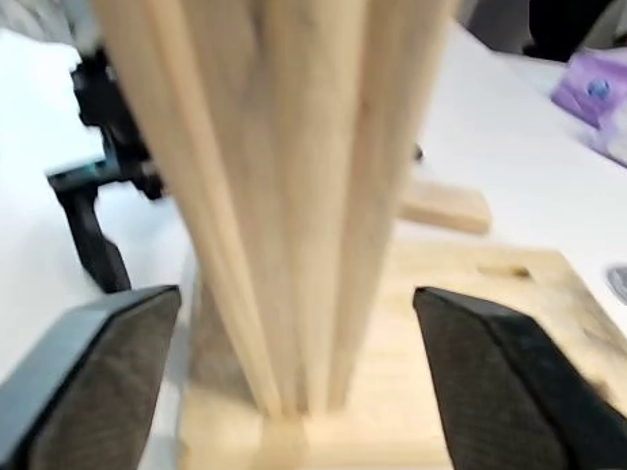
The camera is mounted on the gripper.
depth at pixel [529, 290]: 24.5 cm
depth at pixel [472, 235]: 30.5 cm
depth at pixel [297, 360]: 13.2 cm
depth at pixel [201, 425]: 16.0 cm
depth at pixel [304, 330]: 11.9 cm
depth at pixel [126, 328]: 7.0 cm
